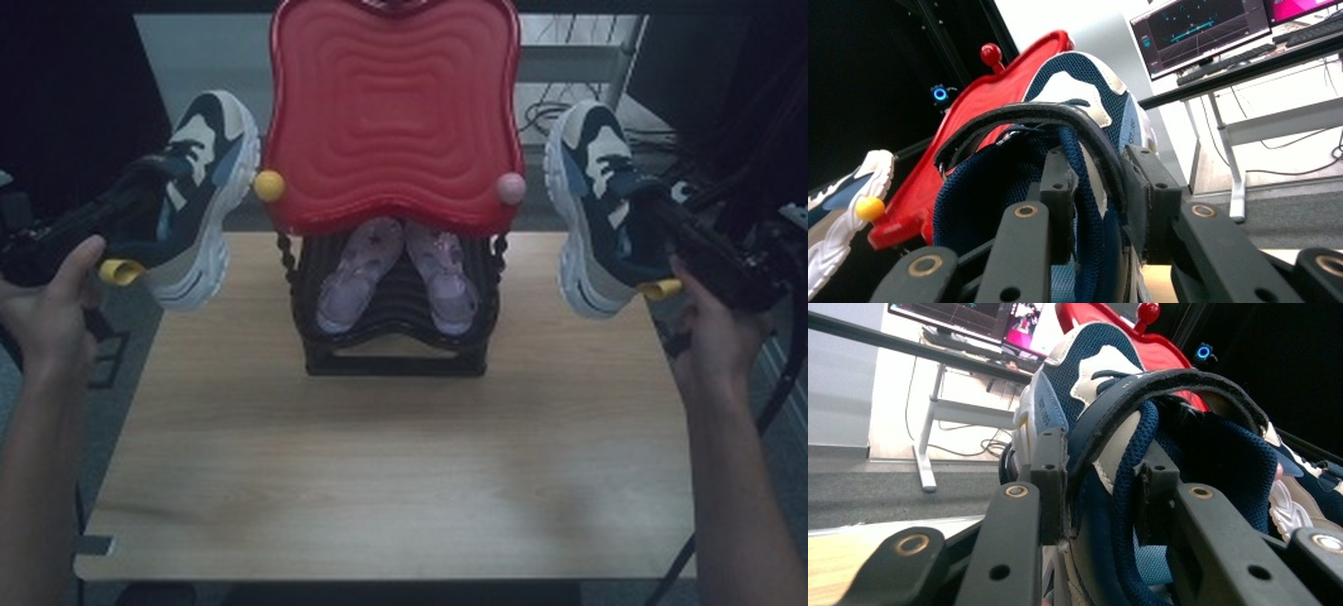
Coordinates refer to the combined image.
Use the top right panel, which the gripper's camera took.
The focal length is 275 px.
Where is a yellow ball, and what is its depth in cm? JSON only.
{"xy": [869, 208], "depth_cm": 35.1}
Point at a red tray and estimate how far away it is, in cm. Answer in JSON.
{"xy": [985, 102], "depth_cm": 41.6}
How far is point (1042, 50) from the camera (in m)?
0.379
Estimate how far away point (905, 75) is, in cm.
133.2
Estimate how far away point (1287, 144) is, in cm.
182.1
